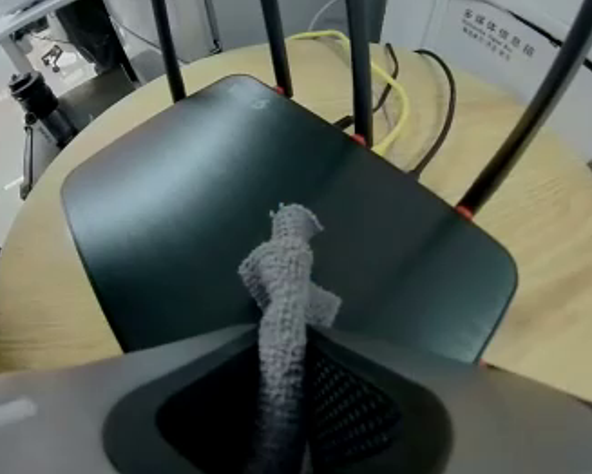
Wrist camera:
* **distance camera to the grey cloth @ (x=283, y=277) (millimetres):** 105
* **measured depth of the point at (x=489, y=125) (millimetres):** 235
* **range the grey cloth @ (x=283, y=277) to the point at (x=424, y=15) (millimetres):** 436
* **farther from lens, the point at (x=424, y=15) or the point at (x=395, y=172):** point at (x=424, y=15)
